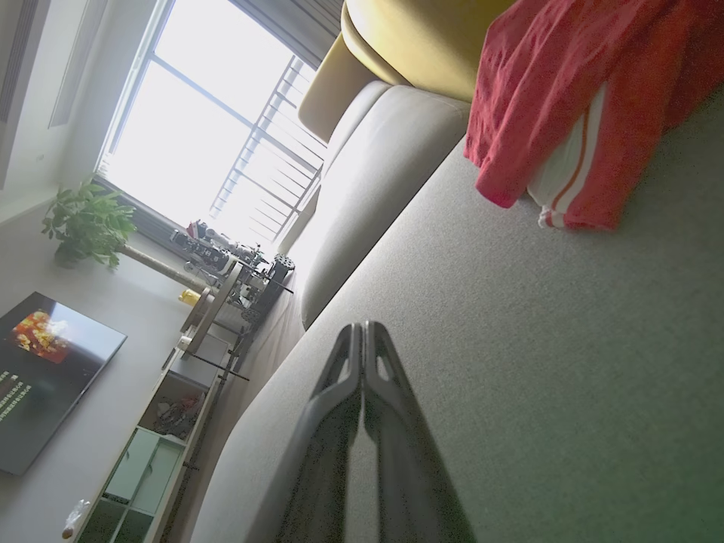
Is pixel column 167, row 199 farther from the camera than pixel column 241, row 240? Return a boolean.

true

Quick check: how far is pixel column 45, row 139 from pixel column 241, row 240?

approx. 5.7 ft

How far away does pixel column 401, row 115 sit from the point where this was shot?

approx. 2.6 ft

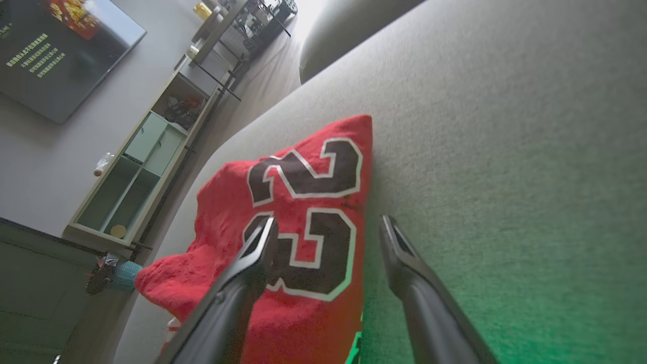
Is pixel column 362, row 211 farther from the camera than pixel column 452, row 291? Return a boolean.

true

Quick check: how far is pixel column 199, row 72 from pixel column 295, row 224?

approx. 9.2 ft

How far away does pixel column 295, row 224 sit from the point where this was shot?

approx. 0.4 ft

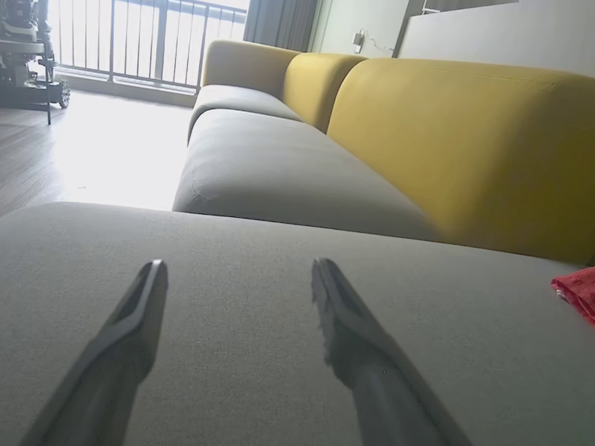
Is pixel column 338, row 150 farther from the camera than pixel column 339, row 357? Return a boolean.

true

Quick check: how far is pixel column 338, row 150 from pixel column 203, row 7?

approx. 10.0 ft

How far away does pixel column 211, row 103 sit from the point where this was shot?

approx. 5.8 ft

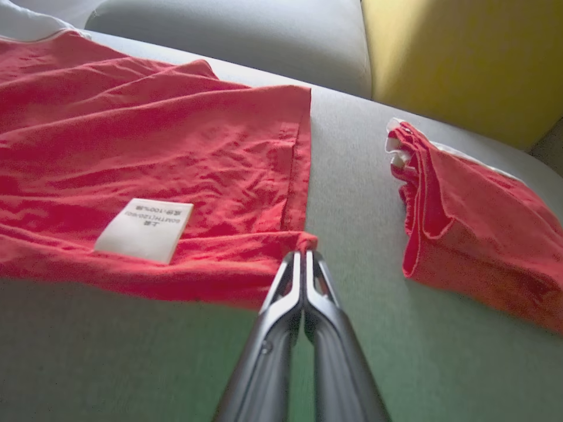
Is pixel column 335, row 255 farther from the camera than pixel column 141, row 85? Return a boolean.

false

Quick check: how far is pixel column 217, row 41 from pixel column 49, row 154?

approx. 1.5 ft

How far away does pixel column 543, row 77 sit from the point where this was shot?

approx. 1.4 ft

